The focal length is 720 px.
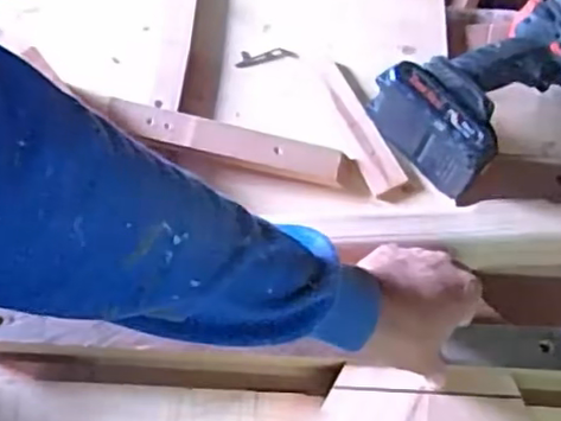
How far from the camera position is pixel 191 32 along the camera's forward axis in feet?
2.306

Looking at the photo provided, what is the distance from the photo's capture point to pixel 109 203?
35.5cm

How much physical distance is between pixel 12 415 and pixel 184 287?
0.271m

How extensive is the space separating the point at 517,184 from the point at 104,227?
43.3 cm

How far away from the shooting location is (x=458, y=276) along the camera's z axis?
49.6cm

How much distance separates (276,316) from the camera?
1.393 ft

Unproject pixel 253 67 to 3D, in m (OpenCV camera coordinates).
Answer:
(-0.026, -0.139, 0.692)

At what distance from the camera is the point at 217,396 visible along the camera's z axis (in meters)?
0.577

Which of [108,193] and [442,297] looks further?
[442,297]

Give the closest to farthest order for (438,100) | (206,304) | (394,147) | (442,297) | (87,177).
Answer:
(87,177) < (206,304) < (442,297) < (438,100) < (394,147)

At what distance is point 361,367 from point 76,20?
441 mm

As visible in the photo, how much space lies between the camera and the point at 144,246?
36.9cm

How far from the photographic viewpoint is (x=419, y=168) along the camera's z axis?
0.647 metres

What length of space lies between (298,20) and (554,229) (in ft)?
1.048

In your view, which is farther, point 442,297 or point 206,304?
point 442,297

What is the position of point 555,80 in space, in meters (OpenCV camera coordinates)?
(0.256, -0.121, 0.666)

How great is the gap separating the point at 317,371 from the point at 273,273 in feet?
0.667

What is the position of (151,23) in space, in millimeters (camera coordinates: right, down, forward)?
(-128, -185, 709)

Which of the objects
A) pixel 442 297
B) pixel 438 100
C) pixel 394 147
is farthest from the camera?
pixel 394 147

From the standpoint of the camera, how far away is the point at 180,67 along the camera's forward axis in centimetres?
69.0

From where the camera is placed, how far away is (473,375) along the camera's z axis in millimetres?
547

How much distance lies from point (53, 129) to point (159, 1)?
405mm

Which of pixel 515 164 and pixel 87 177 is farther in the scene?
pixel 515 164
